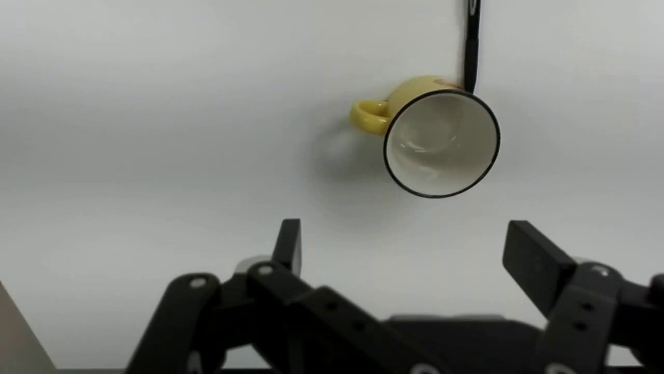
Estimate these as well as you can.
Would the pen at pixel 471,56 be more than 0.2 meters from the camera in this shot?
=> yes
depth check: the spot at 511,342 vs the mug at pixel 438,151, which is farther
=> mug at pixel 438,151
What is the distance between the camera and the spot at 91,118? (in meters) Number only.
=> 0.416
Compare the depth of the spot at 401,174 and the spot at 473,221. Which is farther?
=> spot at 473,221
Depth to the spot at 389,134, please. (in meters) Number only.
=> 0.327
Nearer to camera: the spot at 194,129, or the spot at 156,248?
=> spot at 194,129
